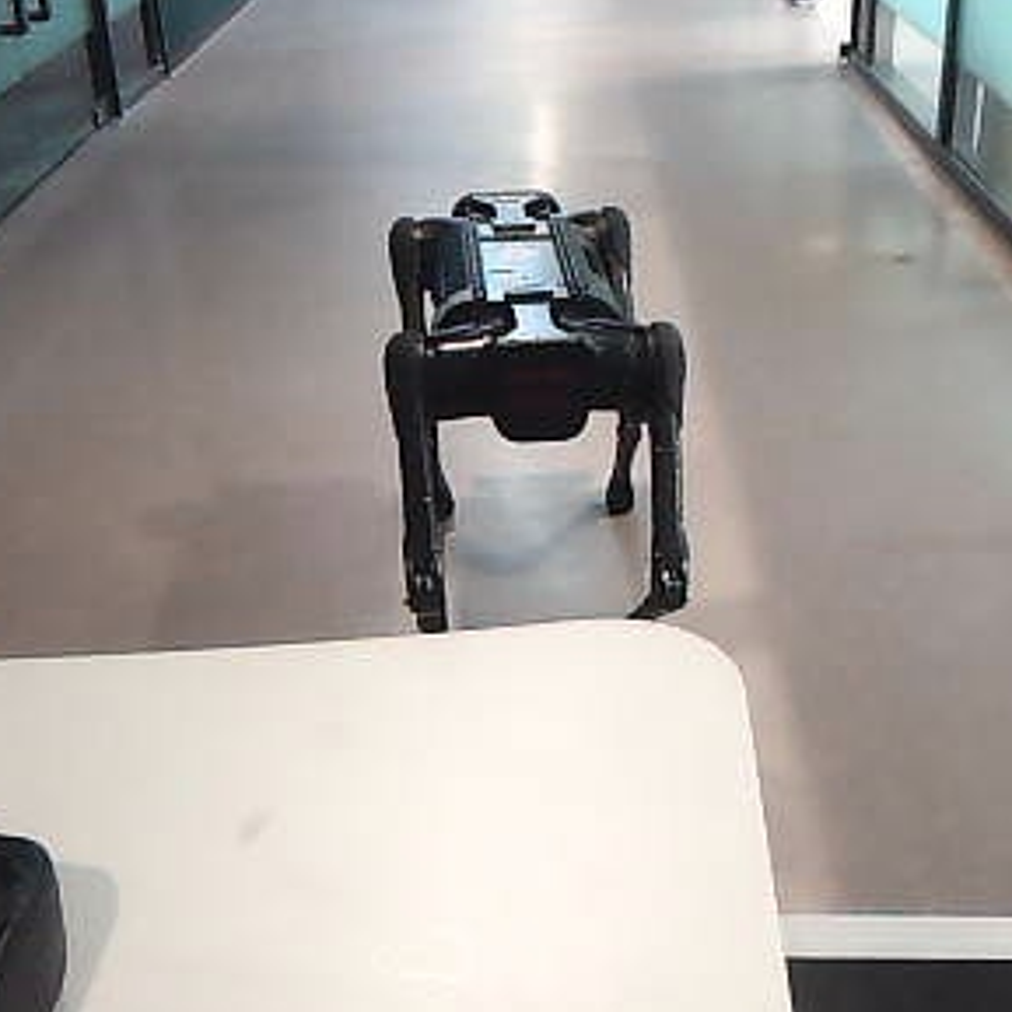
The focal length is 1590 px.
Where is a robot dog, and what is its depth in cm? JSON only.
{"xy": [534, 344], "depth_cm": 159.4}
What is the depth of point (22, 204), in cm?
367.0
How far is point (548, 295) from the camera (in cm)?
171.2
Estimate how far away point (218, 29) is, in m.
5.293
